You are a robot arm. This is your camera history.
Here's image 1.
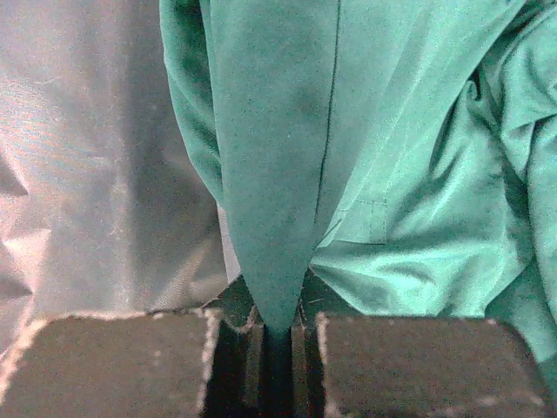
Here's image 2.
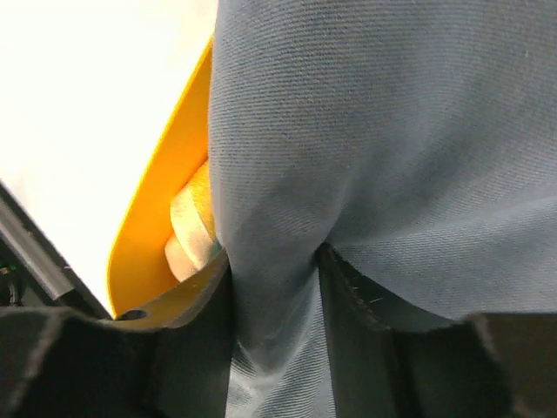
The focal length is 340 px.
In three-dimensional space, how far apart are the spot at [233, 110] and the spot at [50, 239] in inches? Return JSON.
{"answer_in": 14.1}
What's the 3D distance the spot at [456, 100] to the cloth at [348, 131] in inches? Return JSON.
{"answer_in": 1.5}
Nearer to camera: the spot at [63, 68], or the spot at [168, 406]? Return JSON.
{"answer": "spot at [168, 406]"}
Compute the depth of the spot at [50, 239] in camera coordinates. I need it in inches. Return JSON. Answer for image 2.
{"answer_in": 14.1}
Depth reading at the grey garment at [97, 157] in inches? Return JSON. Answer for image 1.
{"answer_in": 7.3}
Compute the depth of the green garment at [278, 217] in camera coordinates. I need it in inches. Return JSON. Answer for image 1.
{"answer_in": 3.7}
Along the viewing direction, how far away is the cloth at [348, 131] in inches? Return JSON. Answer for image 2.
{"answer_in": 3.9}
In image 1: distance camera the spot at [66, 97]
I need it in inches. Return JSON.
{"answer_in": 7.0}
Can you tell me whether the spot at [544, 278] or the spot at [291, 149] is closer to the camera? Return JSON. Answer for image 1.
{"answer": "spot at [291, 149]"}
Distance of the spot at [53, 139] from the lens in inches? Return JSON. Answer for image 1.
{"answer_in": 7.2}
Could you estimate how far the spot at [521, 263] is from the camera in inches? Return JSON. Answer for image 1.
{"answer_in": 8.5}
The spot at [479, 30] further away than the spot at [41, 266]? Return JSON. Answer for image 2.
{"answer": false}
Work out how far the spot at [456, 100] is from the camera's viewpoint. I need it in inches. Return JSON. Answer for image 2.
{"answer_in": 4.2}
